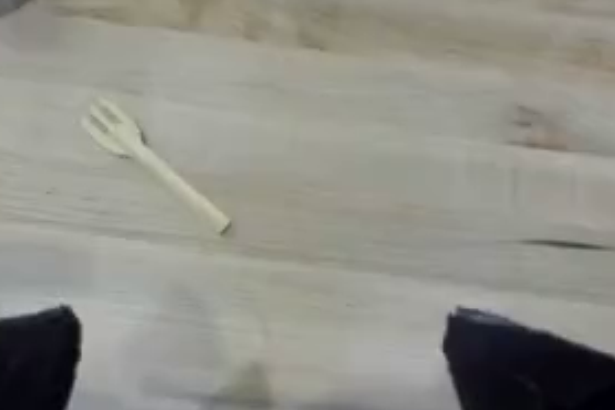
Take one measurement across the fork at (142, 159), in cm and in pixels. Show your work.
True size ~ 11.2 cm
Edges: (90, 106), (216, 233)
Size in pixels = sqrt((216 - 90)**2 + (233 - 106)**2) = 179 px
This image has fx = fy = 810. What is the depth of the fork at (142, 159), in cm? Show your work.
Depth = focal length * true size / size in pixels = 810 * 11.2 / 179 = 50.7 cm
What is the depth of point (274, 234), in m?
0.489
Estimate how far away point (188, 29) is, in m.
0.509
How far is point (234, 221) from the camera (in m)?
0.490
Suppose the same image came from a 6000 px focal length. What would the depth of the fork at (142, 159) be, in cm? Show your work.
Depth = focal length * true size / size in pixels = 6000 * 11.2 / 179 = 375.4 cm
